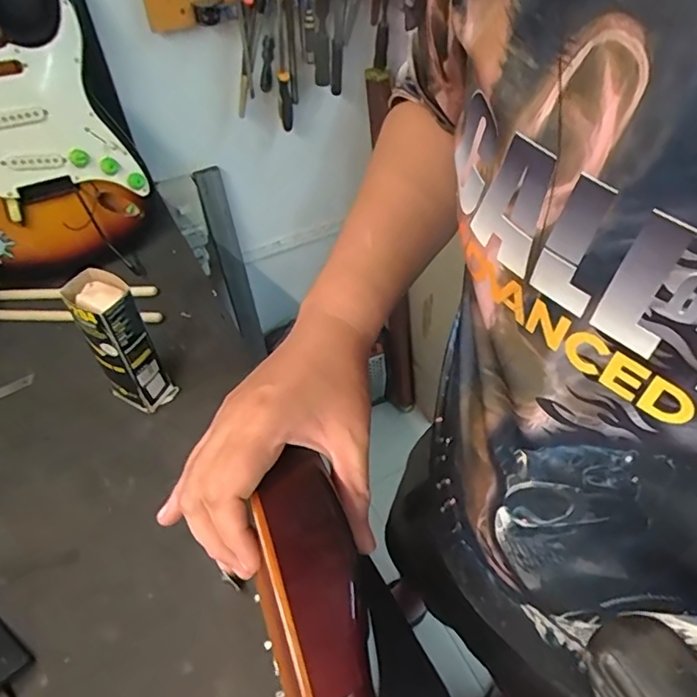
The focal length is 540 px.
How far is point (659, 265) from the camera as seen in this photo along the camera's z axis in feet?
0.642

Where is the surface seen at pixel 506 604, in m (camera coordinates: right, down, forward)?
(0.097, 0.157, 0.329)

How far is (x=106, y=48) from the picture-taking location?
3.060 ft

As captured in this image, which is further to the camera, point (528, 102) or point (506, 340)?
point (506, 340)

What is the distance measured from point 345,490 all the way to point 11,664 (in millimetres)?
422

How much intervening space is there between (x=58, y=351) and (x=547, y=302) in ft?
2.400

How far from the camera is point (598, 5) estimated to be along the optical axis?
7.30 inches

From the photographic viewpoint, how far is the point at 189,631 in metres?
0.545

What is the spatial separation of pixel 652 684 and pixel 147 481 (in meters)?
0.614

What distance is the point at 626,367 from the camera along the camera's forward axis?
0.734 ft

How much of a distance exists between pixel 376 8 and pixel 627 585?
3.394 ft

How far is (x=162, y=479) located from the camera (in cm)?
66.7

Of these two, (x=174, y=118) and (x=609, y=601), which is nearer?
(x=609, y=601)

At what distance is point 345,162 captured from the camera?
1201mm

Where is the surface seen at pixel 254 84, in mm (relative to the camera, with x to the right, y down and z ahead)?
(-170, -474, 963)

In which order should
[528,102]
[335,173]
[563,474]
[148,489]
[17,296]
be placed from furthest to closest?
[335,173] > [17,296] > [148,489] > [563,474] > [528,102]

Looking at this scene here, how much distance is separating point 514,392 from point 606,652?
5.17 inches

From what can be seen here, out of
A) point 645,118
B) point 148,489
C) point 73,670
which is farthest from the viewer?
point 148,489

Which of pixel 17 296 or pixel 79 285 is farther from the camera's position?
pixel 17 296

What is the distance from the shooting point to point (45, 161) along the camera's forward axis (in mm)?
747

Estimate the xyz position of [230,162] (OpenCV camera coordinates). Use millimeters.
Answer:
(-236, -373, 1071)

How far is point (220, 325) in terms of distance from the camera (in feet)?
2.692

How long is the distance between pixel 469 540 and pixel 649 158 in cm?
25.0
